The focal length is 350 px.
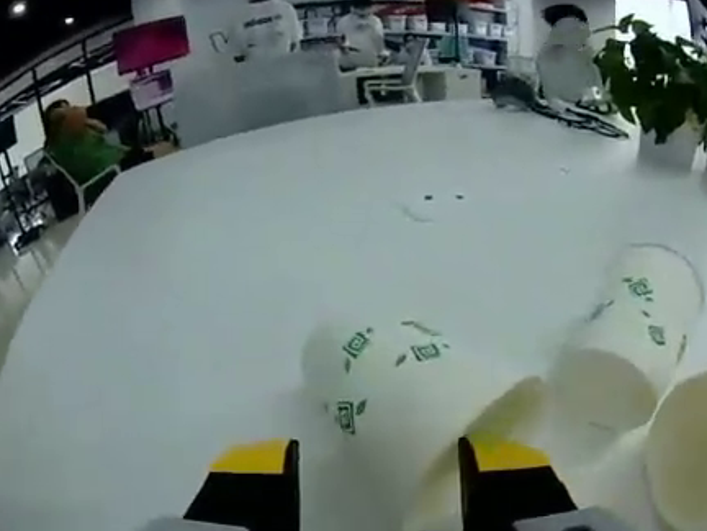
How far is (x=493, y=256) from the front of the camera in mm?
255

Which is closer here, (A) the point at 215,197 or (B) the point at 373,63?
(A) the point at 215,197

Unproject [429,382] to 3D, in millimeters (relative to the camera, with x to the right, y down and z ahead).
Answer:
(23, 35, 99)

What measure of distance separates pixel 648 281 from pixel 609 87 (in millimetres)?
677

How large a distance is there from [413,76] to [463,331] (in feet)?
7.616

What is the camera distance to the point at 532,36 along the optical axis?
4.106m

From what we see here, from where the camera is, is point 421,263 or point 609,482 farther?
point 421,263

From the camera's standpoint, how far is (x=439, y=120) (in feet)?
2.175

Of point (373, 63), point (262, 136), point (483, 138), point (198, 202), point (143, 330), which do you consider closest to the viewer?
point (143, 330)

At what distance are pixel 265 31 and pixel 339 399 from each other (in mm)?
2085

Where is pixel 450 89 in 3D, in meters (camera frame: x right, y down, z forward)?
(0.849, -1.591, 2.745)

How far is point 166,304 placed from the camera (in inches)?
9.77

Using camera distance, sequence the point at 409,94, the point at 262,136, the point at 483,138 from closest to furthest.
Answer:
the point at 483,138
the point at 262,136
the point at 409,94

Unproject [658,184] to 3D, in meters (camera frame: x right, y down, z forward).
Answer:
(0.468, -0.133, 0.370)

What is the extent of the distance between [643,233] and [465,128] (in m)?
0.409

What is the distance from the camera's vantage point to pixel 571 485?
0.108 m

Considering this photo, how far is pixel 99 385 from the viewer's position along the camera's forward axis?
0.596ft

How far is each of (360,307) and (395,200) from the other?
0.530 ft

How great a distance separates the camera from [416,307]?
219 mm

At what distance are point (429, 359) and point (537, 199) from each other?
0.305m

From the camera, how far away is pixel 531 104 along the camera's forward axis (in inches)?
30.61

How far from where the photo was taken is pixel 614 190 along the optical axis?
13.72 inches

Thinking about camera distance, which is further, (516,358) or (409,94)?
(409,94)
